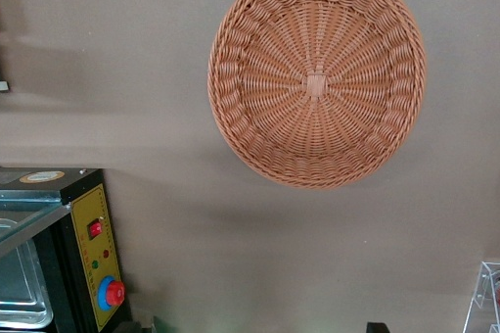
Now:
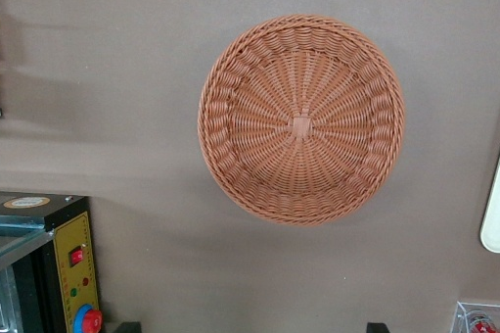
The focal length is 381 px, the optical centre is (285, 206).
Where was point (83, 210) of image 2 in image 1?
[98, 182]
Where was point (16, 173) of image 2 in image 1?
[29, 148]
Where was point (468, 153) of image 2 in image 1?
[494, 105]
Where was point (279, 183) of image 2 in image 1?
[295, 146]
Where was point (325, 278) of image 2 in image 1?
[345, 242]
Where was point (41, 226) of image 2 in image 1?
[58, 200]
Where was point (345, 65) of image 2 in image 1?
[361, 15]
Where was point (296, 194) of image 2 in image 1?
[313, 156]
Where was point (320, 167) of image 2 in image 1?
[337, 128]
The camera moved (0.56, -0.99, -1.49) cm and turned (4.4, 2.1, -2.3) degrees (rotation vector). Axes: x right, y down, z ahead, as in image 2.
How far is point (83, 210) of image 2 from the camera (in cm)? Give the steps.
In image 1: (98, 182)
Lens distortion: small
Corrected for the turn = (98, 182) rotated by (-4.4, -2.1, 2.3) degrees = (81, 203)
Parallax in y = 203 - 210 = -7 px, too small to triangulate
Depth: about 61.3 cm
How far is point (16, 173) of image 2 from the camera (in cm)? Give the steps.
In image 1: (29, 148)
Lens distortion: small
Corrected for the turn = (29, 148) rotated by (-4.4, -2.1, 2.3) degrees = (13, 166)
Parallax in y = 166 - 173 = -7 px, too small to triangulate
Depth: about 62.4 cm
